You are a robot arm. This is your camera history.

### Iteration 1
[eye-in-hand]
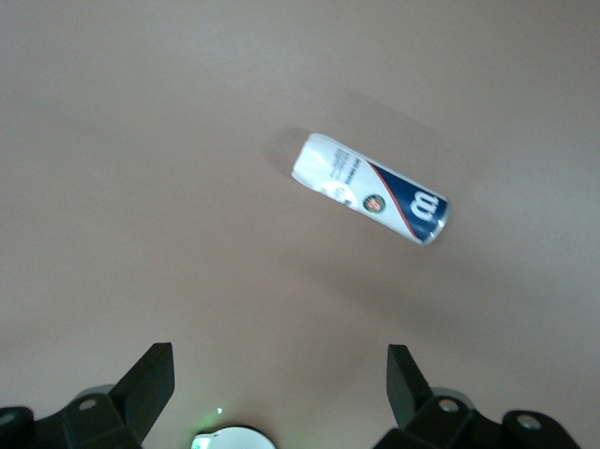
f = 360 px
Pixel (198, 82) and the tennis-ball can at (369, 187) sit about two hundred ninety-six millimetres from each other.
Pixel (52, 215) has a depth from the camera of six hundred four millimetres.

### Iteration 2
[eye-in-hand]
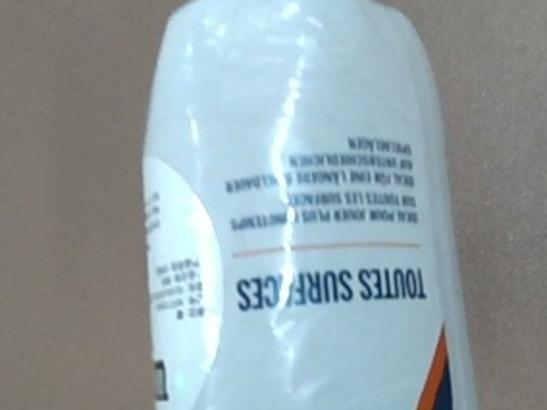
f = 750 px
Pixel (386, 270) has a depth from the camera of one hundred forty-eight millimetres.

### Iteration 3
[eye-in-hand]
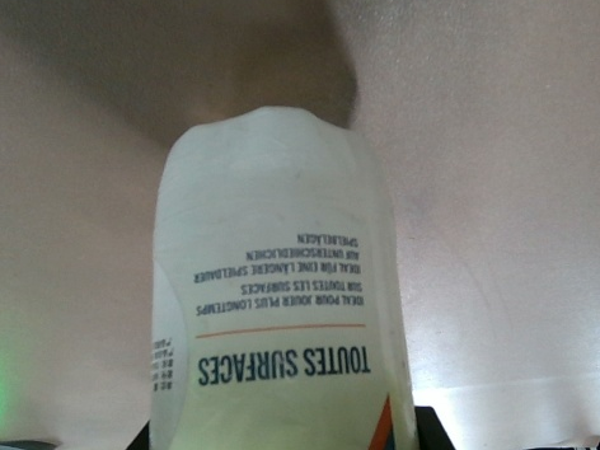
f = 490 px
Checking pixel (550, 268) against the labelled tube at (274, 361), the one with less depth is the labelled tube at (274, 361).
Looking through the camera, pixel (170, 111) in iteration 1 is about five hundred forty-seven millimetres away.
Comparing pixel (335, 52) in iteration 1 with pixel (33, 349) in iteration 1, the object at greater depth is pixel (33, 349) in iteration 1.
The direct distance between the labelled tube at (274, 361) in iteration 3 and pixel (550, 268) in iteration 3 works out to two hundred thirty millimetres.
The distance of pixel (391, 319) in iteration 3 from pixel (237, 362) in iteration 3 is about forty-three millimetres.
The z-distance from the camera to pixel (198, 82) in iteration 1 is five hundred thirty-three millimetres.
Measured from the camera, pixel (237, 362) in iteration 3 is one hundred twelve millimetres away.
